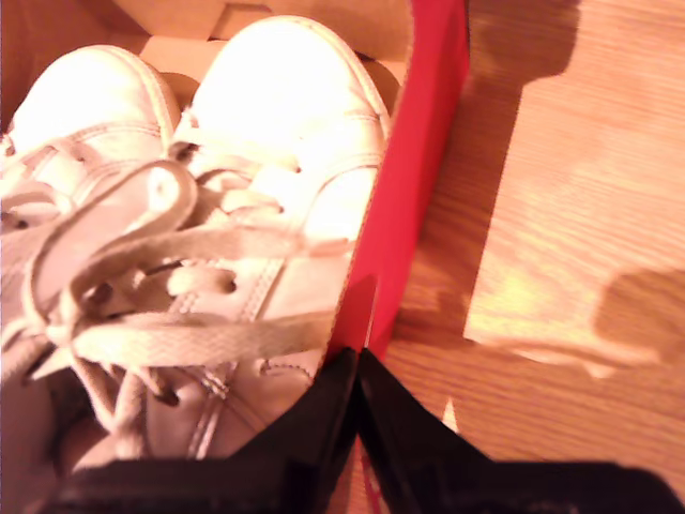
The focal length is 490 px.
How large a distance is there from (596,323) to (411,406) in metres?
0.116

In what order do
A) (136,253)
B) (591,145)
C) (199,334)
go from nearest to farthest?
1. (199,334)
2. (136,253)
3. (591,145)

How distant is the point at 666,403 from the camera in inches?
6.64

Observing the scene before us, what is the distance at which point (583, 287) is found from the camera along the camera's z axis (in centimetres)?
18.6

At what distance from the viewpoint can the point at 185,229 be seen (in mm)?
188

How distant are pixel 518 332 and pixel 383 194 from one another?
91 mm

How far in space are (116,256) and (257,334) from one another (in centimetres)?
6.7

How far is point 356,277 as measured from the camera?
0.125 metres

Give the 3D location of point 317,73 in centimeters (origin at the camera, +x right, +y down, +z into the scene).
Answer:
(-1.2, -7.2, 19.1)

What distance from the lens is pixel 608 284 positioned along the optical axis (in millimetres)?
184

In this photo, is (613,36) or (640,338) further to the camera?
(613,36)

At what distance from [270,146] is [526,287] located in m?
0.118

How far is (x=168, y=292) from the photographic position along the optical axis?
17.7 centimetres

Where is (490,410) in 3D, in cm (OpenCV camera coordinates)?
(5.3, 5.7, 18.1)

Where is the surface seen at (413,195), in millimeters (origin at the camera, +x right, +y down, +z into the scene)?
(23, -22, 173)

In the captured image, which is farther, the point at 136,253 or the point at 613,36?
the point at 613,36

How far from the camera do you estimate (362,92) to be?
0.188 metres

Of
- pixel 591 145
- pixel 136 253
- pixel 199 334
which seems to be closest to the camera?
pixel 199 334

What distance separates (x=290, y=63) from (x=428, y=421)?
155 mm

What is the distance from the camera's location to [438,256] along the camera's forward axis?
20.3 centimetres

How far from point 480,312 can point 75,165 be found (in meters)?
0.180

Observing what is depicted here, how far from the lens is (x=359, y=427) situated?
0.377 ft

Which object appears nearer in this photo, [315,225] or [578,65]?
[315,225]
